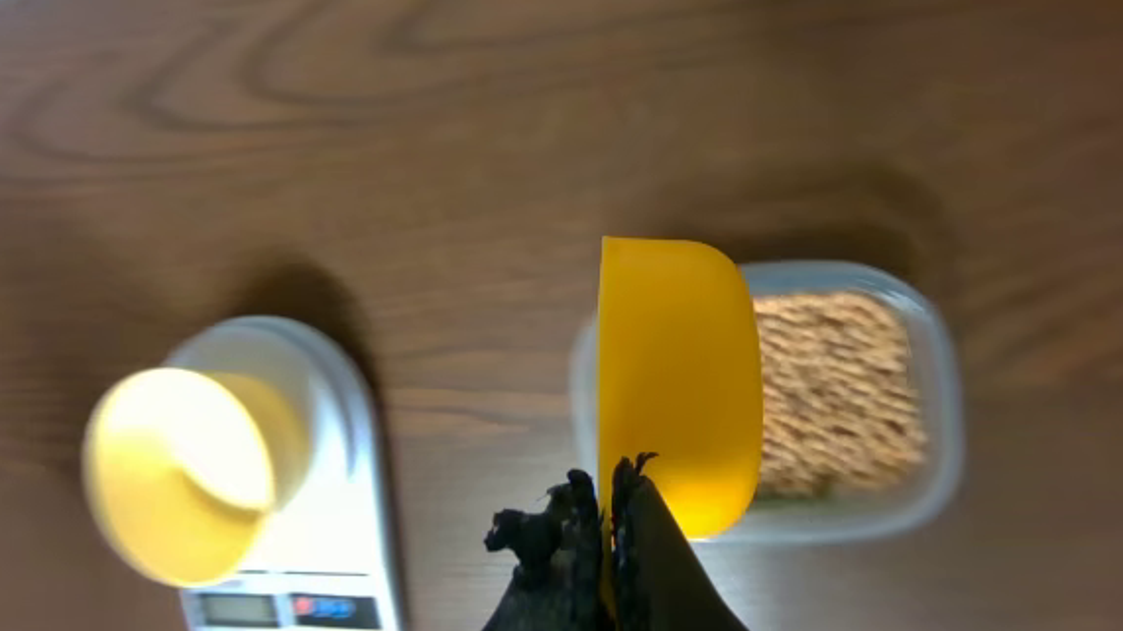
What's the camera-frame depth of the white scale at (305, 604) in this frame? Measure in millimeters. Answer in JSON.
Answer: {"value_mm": 404}
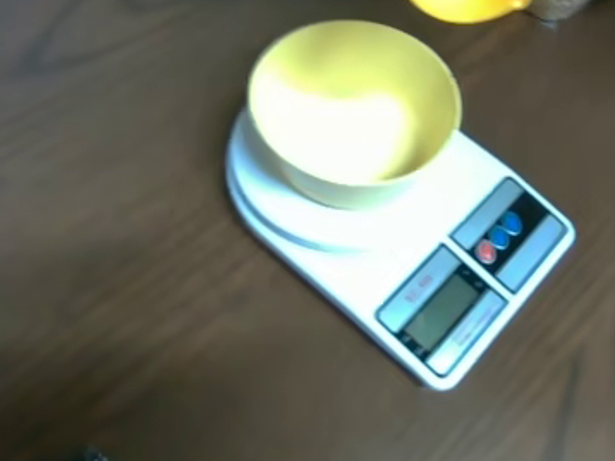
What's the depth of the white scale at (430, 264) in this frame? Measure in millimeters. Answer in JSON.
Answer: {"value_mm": 347}
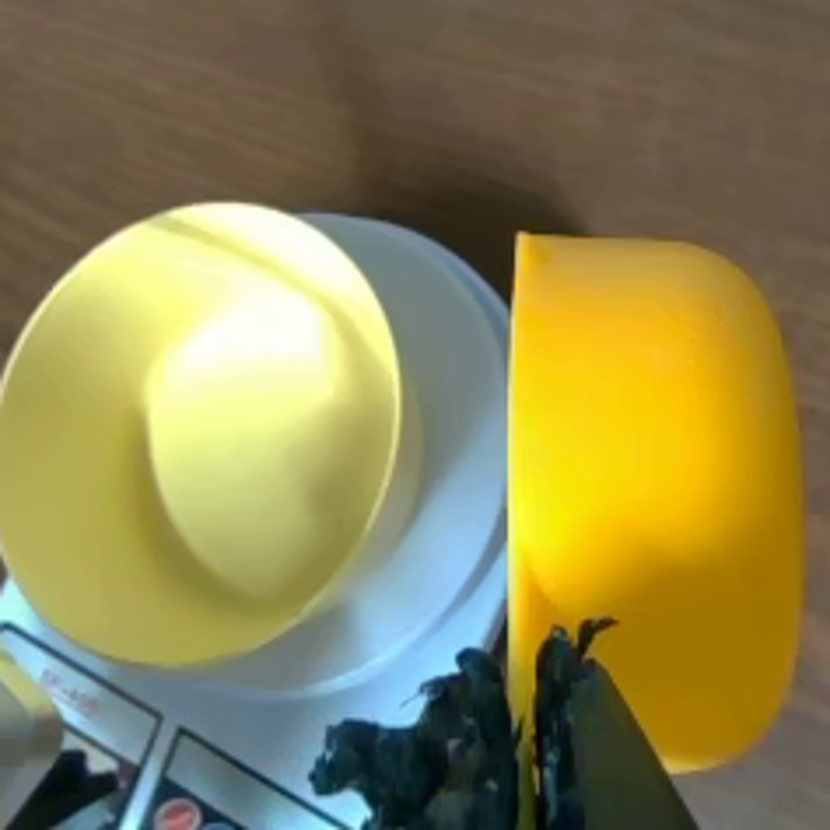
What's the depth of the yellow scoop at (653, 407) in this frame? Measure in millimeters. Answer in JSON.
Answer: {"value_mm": 115}
